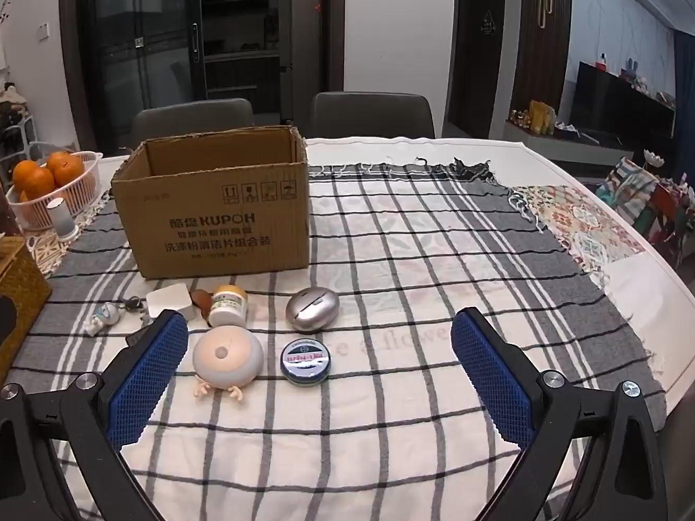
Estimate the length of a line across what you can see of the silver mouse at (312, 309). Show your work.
True size: about 5.7 cm
Endpoints: (285, 309), (339, 309)
Size in the image = 339 - 285 = 54 px
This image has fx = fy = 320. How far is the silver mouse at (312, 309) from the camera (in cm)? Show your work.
Distance from the camera = focal length * true size / size in the image = 320 * 5.7 / 54 = 33.8 cm
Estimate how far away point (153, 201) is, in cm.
32.9
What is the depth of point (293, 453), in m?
0.22
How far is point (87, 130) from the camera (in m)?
1.51
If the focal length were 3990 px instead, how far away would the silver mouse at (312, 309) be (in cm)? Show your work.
Distance from the camera = focal length * true size / size in the image = 3990 * 5.7 / 54 = 421.2 cm
